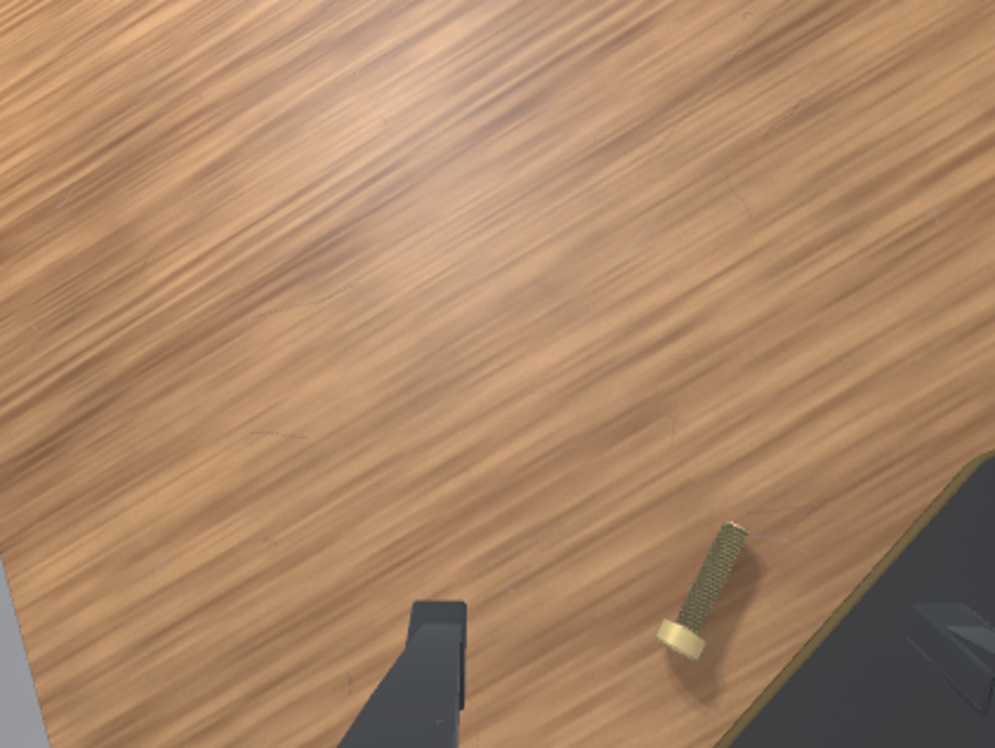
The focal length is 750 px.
Q: Before approaching the phone, how far must I move horizontally and vertically to be lined up? Answer in a sentence.
A: To line the gripper up with the phone, it should move 6.9 centimetres to the right and 5.6 centimetres down.
Q: Determine if the bolt is positioned left of the end effector. Yes or no?
A: no
Q: Is it an upward or downward move in the gripper's image to point at the point at (571, 140)? Answer in a sentence.
A: To be aimed dead at the point at (571, 140), I should move in my camera view up.
